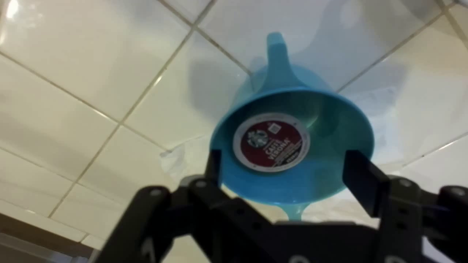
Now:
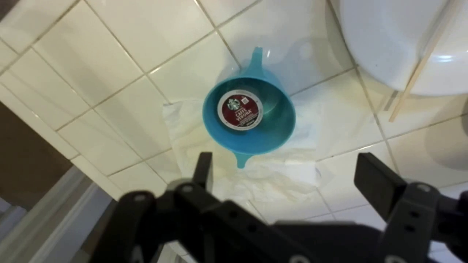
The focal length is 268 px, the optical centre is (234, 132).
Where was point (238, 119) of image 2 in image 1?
[272, 158]
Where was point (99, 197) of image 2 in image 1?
hidden
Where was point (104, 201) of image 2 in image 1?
hidden
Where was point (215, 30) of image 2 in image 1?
[193, 30]
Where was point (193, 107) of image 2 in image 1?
[201, 146]
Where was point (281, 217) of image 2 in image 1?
hidden
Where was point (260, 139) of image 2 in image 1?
[314, 173]
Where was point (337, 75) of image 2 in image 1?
[414, 35]
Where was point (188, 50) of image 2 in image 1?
[165, 73]
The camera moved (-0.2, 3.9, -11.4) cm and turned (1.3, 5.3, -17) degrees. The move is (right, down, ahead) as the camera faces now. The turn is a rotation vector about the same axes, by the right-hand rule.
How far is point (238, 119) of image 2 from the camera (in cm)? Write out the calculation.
Same point in image 1: (272, 158)
Lens distortion: small
With the camera's turn undone = (272, 158) rotated by (-1.3, -5.3, 17) degrees = (237, 170)
Shift in y = 170 − 119 = 51 px
Pixels from centre = 170 − 132 = 38 px
Depth = (focal length × move down − pixels from centre × move ahead) / shift = (268 × 3.9 − 38 × (-11.4)) / 51 = (1045.2 − (-433.2)) / 51 = 1478.4 / 51 = 29.0 cm
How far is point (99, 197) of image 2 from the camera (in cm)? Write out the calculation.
Same point in image 1: hidden, so can't triangulate
Depth by eye ≈ 172.5 cm
